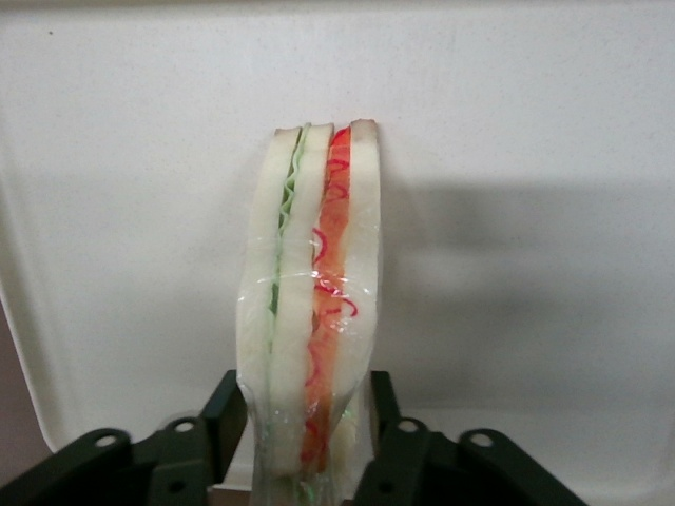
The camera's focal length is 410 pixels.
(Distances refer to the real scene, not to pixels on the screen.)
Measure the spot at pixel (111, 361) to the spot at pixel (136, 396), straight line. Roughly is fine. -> 3 cm
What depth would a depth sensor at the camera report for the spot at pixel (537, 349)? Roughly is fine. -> 21 cm
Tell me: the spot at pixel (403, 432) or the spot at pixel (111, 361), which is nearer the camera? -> The spot at pixel (403, 432)
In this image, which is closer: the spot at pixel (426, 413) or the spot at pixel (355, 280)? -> The spot at pixel (355, 280)
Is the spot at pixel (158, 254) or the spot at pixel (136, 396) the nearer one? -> The spot at pixel (158, 254)
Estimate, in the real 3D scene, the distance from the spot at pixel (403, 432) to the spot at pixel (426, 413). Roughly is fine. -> 13 cm
